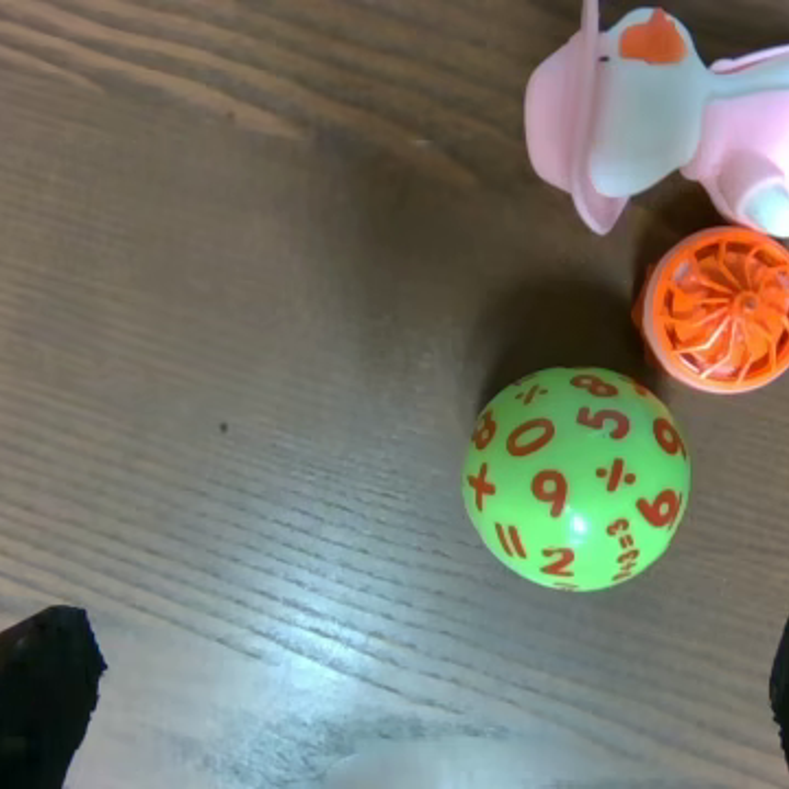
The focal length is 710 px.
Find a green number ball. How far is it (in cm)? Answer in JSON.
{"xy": [579, 456], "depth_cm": 18.3}
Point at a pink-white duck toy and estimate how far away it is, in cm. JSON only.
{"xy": [763, 121], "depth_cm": 19.6}
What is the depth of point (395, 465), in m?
0.248
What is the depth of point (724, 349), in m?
0.219
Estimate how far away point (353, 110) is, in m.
0.244
